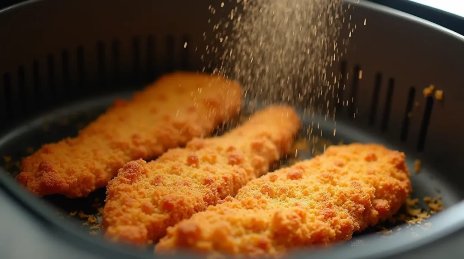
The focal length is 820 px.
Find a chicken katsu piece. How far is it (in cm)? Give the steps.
Position in the image: (133, 133)
Edges: (23, 185), (235, 83)
Span in pixels = sqrt((235 - 23)^2 + (185 - 83)^2) = 235 px
True span: about 11.2 cm
Distance from the camera = focal length * true span / span in pixels = 820 * 11.2 / 235 = 39.1 cm
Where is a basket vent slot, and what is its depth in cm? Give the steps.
Position in the image: (425, 123)
Edges: (419, 151), (431, 96)
Span in pixels = sqrt((431 - 419)^2 + (151 - 96)^2) = 56 px
True span: about 2.8 cm
Distance from the camera = focal length * true span / span in pixels = 820 * 2.8 / 56 = 41.0 cm
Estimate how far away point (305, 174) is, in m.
0.367
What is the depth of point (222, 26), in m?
0.441
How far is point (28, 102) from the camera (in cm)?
41.8
